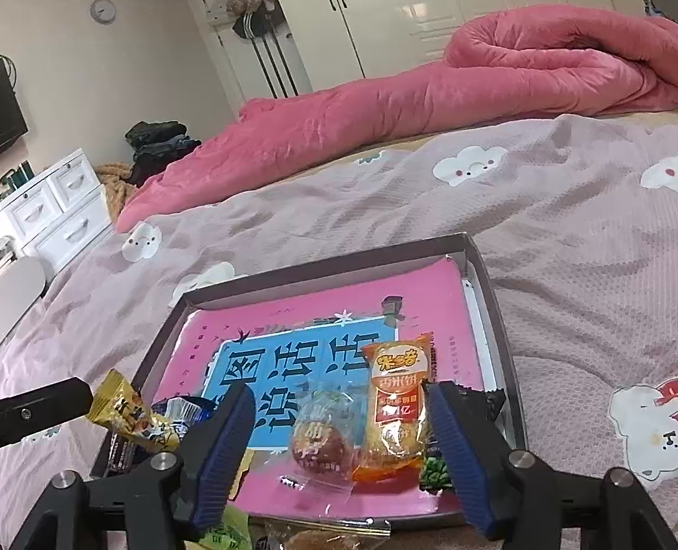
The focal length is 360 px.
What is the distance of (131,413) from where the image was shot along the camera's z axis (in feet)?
0.634

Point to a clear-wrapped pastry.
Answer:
(319, 436)

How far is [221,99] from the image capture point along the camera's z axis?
9.883 ft

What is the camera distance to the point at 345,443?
0.183 m

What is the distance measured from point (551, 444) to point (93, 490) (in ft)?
0.680

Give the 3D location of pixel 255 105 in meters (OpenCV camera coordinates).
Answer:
(-0.354, -0.722, 1.389)

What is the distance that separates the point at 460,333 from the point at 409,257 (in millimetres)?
93

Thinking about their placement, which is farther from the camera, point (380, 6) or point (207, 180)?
point (380, 6)

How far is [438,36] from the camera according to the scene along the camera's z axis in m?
2.018

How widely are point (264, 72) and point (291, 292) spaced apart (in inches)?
129.99

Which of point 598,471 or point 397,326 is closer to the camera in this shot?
point 598,471

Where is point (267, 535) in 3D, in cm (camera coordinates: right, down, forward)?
(-3.6, 12.9, 14.4)

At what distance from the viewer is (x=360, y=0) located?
1.948 meters

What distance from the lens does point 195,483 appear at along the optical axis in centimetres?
6.8

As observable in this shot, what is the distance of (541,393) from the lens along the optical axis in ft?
0.616

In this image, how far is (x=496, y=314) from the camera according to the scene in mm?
217

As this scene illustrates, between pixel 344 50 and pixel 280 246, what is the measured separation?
7.725 feet

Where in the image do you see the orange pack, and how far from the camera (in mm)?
[397, 407], 193 mm

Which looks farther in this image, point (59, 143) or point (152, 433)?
point (59, 143)
